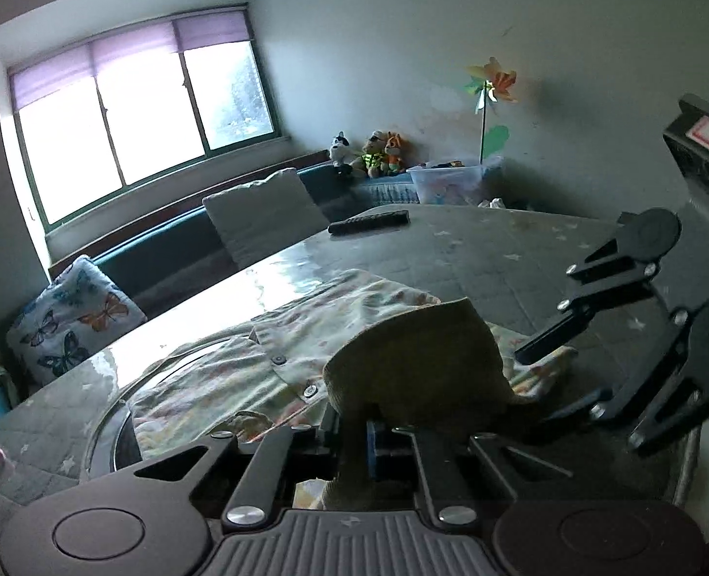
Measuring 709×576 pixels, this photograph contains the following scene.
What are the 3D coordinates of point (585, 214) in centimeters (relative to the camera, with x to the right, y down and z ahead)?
(106.5, -36.6, 140.8)

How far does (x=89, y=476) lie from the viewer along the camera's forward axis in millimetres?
235

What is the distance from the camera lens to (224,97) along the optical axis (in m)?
2.550

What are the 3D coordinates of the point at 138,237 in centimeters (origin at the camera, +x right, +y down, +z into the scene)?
(-117.4, -30.5, 171.5)

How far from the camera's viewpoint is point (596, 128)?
3.873ft

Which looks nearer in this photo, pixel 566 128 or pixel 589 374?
pixel 589 374

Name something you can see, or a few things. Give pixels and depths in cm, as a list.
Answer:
- table (486, 244): 49.8 cm
- cushion (71, 322): 120.9 cm
- patterned garment (262, 371): 33.6 cm

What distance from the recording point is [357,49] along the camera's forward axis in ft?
6.319

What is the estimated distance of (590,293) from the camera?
0.192 meters

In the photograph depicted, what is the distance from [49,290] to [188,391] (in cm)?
154.7

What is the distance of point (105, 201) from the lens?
2.110 meters

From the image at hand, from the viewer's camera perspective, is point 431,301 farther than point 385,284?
No

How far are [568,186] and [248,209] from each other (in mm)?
1617

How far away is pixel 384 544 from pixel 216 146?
9.928 feet

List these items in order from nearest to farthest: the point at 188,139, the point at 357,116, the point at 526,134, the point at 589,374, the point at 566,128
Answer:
1. the point at 589,374
2. the point at 566,128
3. the point at 526,134
4. the point at 357,116
5. the point at 188,139

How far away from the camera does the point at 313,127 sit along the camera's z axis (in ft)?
8.481

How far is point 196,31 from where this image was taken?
2179mm

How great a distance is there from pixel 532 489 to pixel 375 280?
39.1 cm
